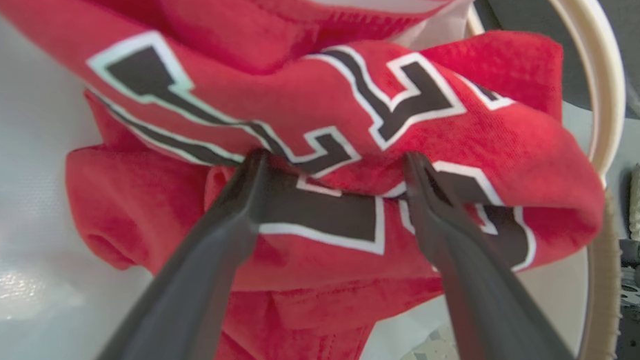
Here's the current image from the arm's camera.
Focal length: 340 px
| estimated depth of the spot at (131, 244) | 132mm |
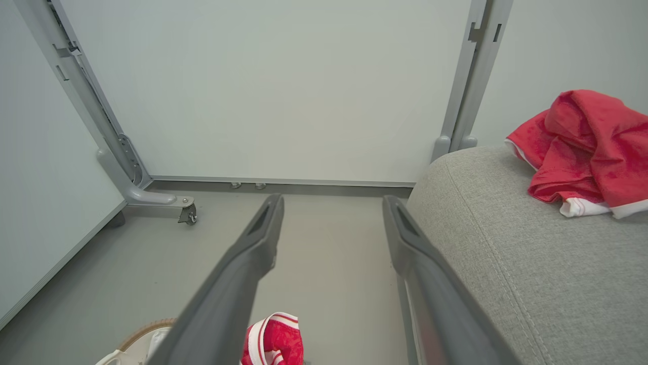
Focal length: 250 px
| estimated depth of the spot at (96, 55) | 652mm |
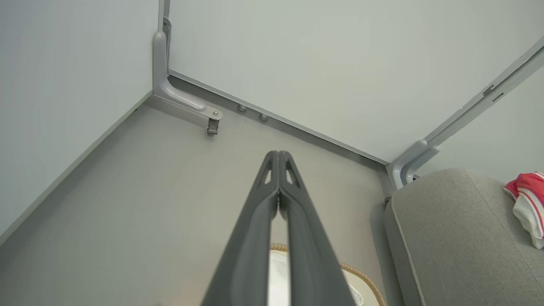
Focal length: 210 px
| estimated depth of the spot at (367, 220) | 745mm |
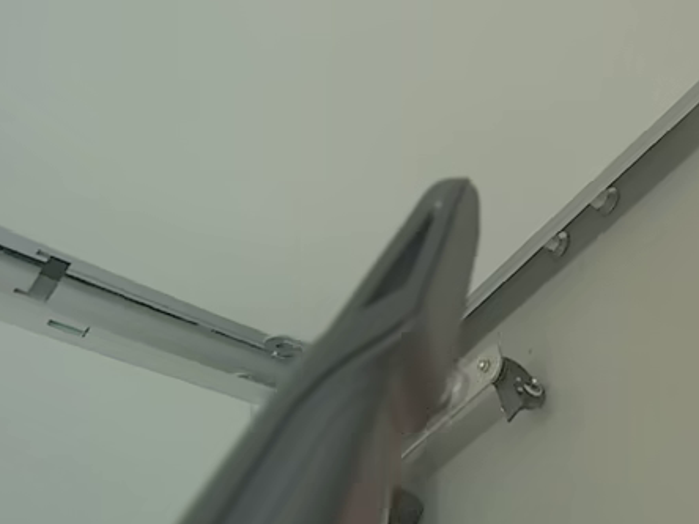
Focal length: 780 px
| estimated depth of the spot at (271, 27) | 791mm |
